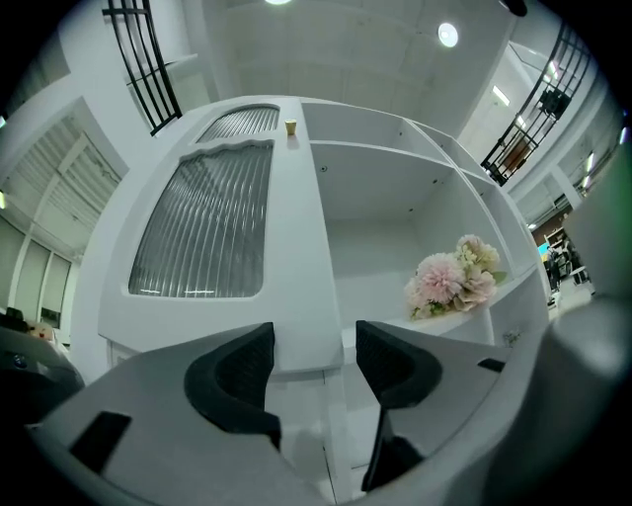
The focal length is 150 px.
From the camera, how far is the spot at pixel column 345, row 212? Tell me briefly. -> I'd say 43.8 cm.
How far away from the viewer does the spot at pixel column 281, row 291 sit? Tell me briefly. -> Depth: 11.0 cm.
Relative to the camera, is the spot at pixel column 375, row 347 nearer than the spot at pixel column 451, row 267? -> yes
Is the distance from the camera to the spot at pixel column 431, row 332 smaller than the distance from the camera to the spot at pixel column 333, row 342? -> no
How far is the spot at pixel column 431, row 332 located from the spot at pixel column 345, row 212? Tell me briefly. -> approx 37.5 cm
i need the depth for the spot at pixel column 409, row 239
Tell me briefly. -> I'd say 45.8 cm.
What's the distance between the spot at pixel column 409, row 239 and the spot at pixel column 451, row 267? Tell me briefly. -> Roughly 34.9 cm.
